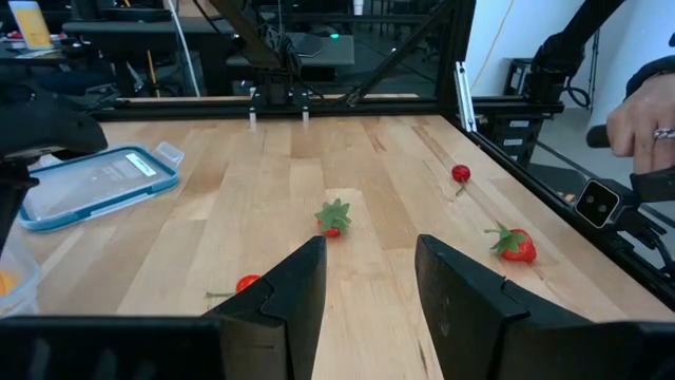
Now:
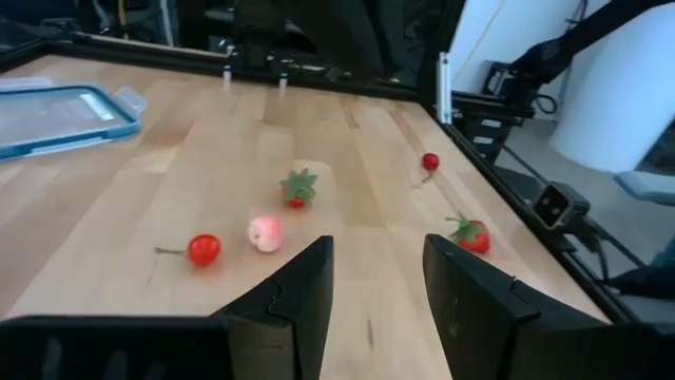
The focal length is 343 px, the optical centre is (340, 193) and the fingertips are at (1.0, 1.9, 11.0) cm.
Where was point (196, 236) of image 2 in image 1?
[242, 278]
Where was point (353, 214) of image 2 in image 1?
[389, 237]
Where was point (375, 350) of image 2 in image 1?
[431, 376]
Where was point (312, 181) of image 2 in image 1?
[346, 209]
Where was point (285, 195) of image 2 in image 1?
[321, 227]
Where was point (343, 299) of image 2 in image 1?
[392, 325]
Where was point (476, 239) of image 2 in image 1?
[519, 248]
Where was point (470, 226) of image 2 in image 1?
[512, 236]
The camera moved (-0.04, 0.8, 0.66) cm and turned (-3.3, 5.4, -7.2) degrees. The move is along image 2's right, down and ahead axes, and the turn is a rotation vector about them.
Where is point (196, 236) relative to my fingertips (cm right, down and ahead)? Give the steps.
Match in image 1: (242, 278)
Lens distortion: small
Corrected for the turn = (242, 278) rotated by (3.3, -5.4, 7.2) degrees = (198, 245)
Shift in y = 245 - 236 = 9 px, too small to triangulate
Depth ≈ 30.2 cm
Right of the camera = (x - centre x) · depth / focal length = (196 - 340) · 30.2 / 343 = -12.7 cm
Down from the camera = (y - centre y) · depth / focal length = (236 - 193) · 30.2 / 343 = 3.8 cm
Offset = (right, down, depth) - fingertips = (-12.7, 3.8, 30.2) - (1.0, 1.9, 11.0) = (-13.7, 1.9, 19.2) cm
Between the fingers? no
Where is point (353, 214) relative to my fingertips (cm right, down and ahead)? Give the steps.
Match in image 1: (389, 237)
Lens distortion: small
Corrected for the turn = (389, 237) rotated by (3.3, -5.4, 7.2) degrees = (352, 220)
Shift in y = 220 - 214 = 6 px, too small to triangulate
Depth ≈ 37.0 cm
Right of the camera = (x - centre x) · depth / focal length = (353 - 340) · 37.0 / 343 = 1.4 cm
Down from the camera = (y - centre y) · depth / focal length = (214 - 193) · 37.0 / 343 = 2.3 cm
Offset = (right, down, depth) - fingertips = (1.4, 2.3, 37.0) - (1.0, 1.9, 11.0) = (0.4, 0.4, 26.0) cm
Between the fingers? no
